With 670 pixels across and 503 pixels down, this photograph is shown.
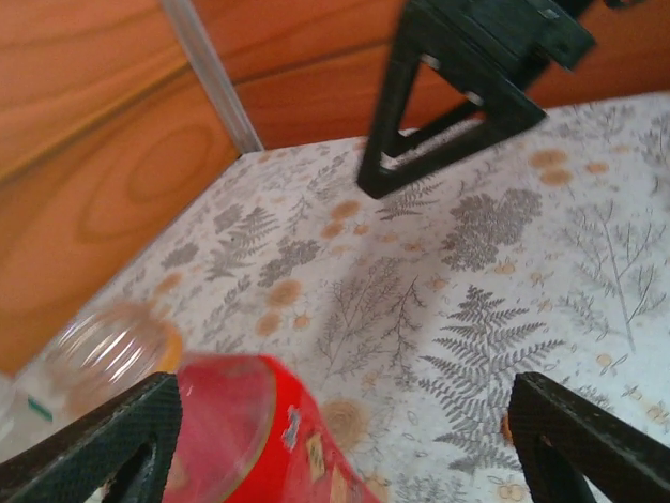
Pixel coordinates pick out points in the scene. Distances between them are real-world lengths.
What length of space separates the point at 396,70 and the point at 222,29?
696mm

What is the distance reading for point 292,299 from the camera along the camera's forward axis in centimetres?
43.5

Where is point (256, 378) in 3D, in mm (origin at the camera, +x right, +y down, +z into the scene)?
(-24, 39, 129)

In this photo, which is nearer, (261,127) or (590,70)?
(590,70)

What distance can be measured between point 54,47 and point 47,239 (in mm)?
272

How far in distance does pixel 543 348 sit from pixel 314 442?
0.221m

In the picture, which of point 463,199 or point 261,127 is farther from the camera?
point 261,127

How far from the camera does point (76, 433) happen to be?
6.7 cm

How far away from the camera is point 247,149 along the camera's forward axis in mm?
873

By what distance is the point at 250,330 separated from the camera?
42.0 centimetres

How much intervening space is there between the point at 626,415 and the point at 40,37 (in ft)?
2.528

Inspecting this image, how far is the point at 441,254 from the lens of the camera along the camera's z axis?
406mm

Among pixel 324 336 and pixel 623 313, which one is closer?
pixel 623 313

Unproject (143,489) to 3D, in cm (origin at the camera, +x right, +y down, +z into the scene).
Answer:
(-3.7, 4.7, 8.1)

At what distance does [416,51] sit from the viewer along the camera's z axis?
15.2 cm

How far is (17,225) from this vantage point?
0.557 meters

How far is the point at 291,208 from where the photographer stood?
589mm

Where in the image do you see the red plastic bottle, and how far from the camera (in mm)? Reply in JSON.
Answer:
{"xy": [261, 422], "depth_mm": 118}
